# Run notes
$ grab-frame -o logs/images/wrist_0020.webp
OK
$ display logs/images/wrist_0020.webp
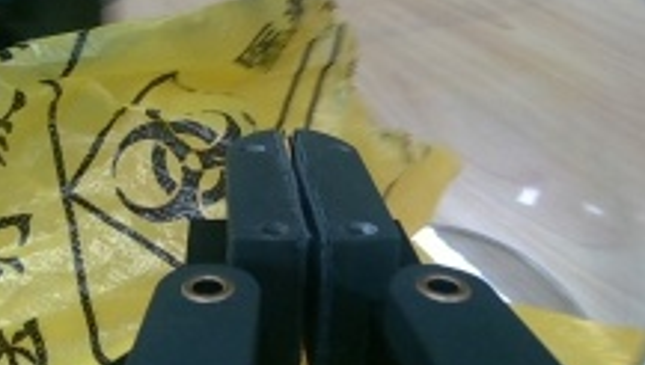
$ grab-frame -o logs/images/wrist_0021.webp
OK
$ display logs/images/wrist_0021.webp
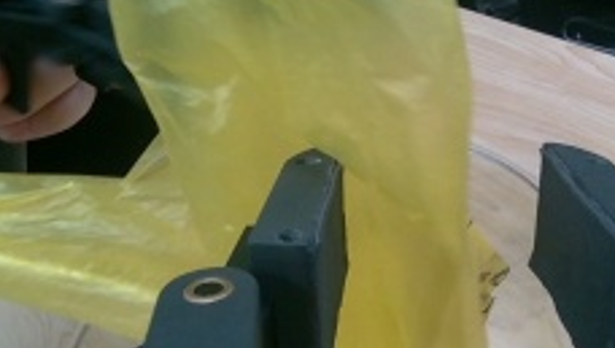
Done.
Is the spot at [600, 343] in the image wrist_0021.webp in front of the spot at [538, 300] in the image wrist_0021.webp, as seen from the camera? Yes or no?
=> Yes.
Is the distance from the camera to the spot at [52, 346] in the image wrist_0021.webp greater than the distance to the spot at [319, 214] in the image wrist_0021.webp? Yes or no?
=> Yes.
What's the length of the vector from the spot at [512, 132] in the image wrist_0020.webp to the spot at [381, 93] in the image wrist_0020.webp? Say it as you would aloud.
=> Seven centimetres.
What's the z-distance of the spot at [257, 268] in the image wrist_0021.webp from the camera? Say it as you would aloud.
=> Seven centimetres.
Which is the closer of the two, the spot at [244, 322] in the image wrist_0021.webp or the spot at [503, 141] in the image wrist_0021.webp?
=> The spot at [244, 322] in the image wrist_0021.webp.
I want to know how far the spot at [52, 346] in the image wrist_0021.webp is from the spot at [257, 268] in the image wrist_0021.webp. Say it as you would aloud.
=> Forty-three centimetres.
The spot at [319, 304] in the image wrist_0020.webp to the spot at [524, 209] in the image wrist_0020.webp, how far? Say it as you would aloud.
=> Twenty-two centimetres.
